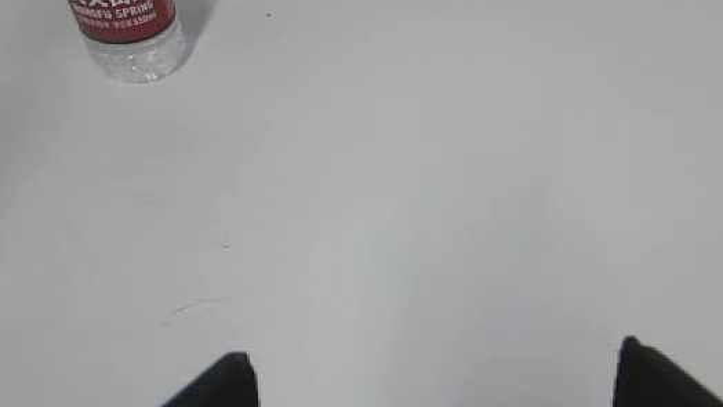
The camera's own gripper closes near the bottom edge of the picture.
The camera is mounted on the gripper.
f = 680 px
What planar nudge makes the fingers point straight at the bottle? left: 18.3 centimetres and up: 3.3 centimetres
